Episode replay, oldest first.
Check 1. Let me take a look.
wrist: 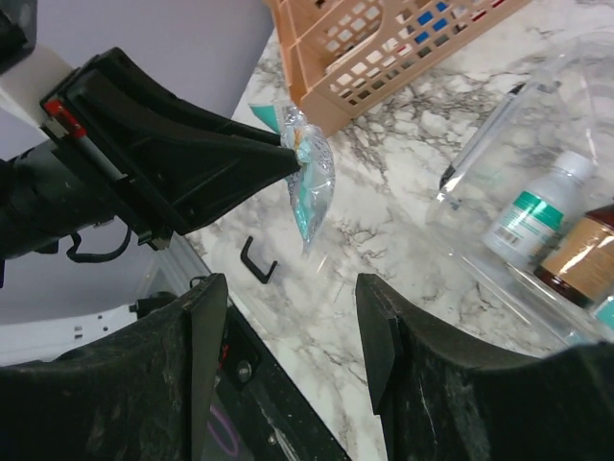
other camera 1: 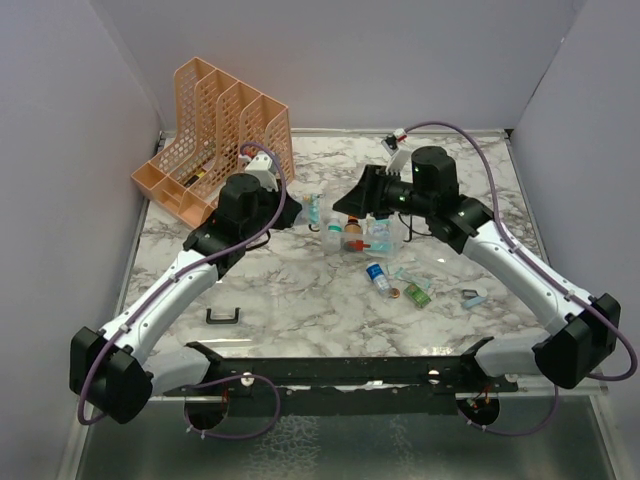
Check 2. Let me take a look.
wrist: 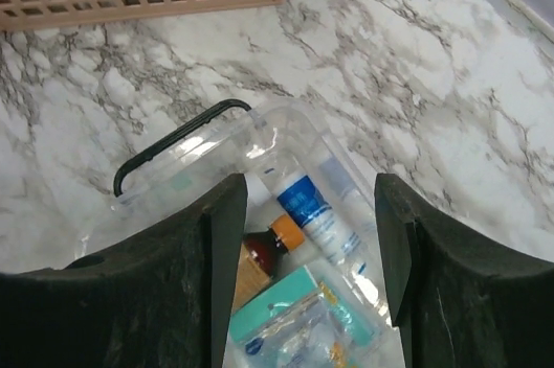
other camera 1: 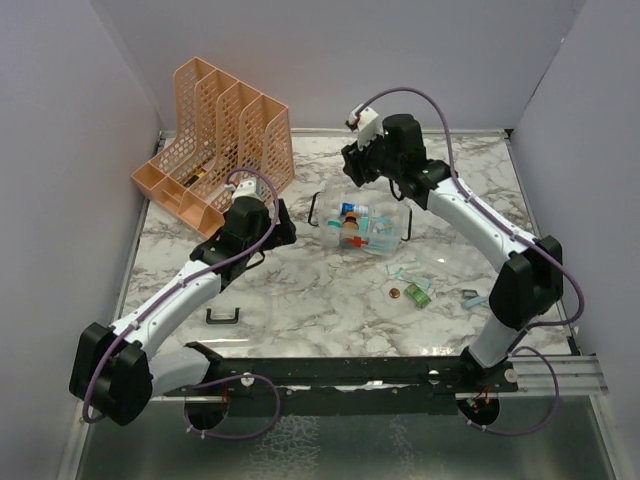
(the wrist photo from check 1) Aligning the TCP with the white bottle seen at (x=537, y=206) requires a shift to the right.
